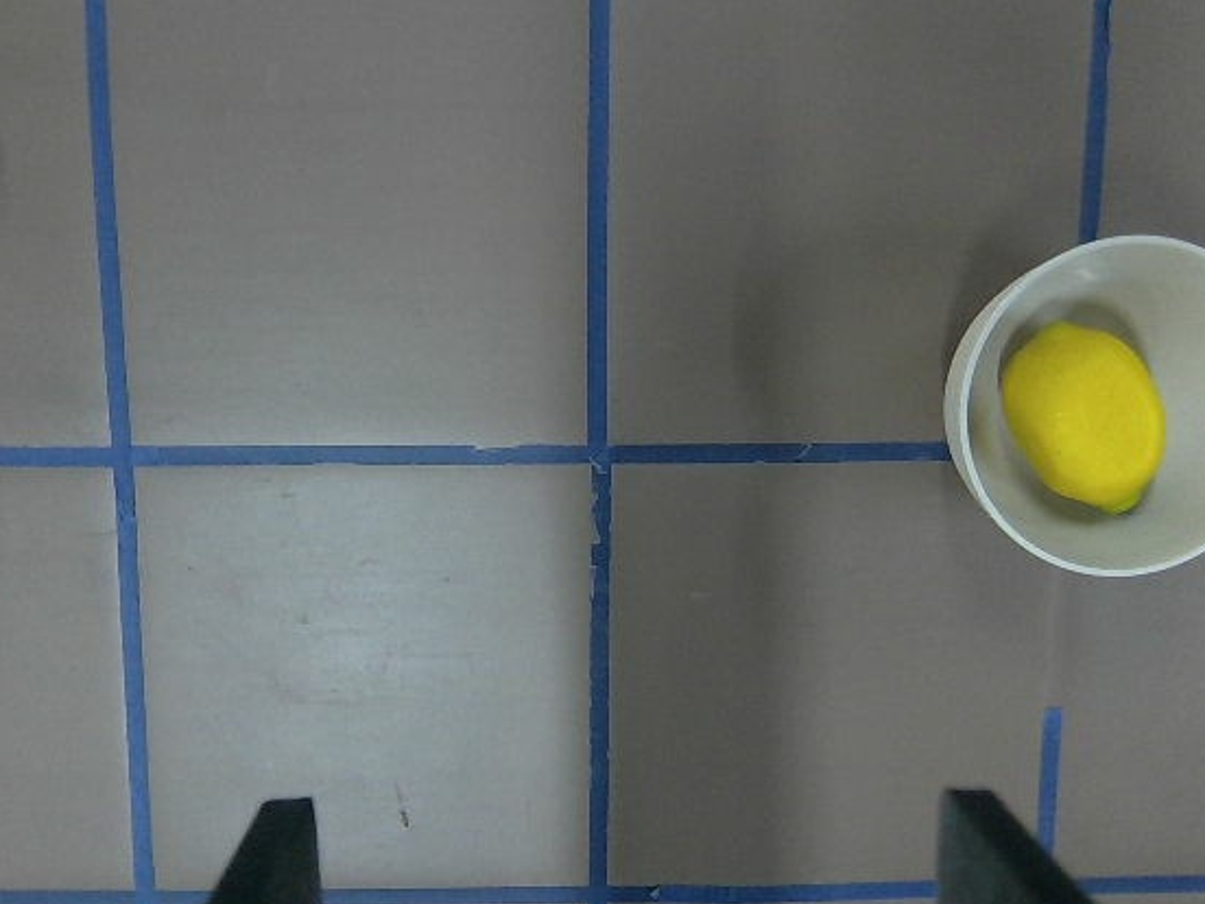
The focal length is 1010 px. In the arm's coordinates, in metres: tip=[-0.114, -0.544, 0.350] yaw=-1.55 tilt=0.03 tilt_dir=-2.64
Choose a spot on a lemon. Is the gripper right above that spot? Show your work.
Lemon: pixel (1083, 405)
Going straight down, the gripper lands at: (557, 471)
Offset right in the image ≈ 0.235 m
Offset up in the image ≈ 0.036 m
Image right, in the arm's axes = (cos(yaw), sin(yaw)) = (cos(-1.55), sin(-1.55)) = (0.021, -1.000)
Image up, in the arm's axes = (-sin(yaw), cos(yaw)) = (1.000, 0.021)
Move = offset right * image right + offset up * image up = 0.235 * (0.021, -1.000) + 0.036 * (1.000, 0.021) = (0.041, -0.234) m
New position = tip + move = (-0.114, -0.544) + (0.041, -0.234) = (-0.073, -0.778) m
Length of the move = sqrt(0.041^2 + (-0.234)^2) = 0.238 m
Lined up (within 0.02 m)? 0.238 >= 0.02, so no
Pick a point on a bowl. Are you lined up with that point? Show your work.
Bowl: pixel (1160, 293)
Going straight down, the gripper lands at: (557, 471)
Offset right in the image ≈ 0.281 m
Offset up in the image ≈ 0.086 m
Image right, in the arm's axes = (cos(yaw), sin(yaw)) = (cos(-1.55), sin(-1.55)) = (0.021, -1.000)
Image up, in the arm's axes = (-sin(yaw), cos(yaw)) = (1.000, 0.021)
Move = offset right * image right + offset up * image up = 0.281 * (0.021, -1.000) + 0.086 * (1.000, 0.021) = (0.092, -0.279) m
New position = tip + move = (-0.114, -0.544) + (0.092, -0.279) = (-0.022, -0.823) m
Length of the move = sqrt(0.092^2 + (-0.279)^2) = 0.294 m
Lined up (within 0.02 m)? 0.294 >= 0.02, so no
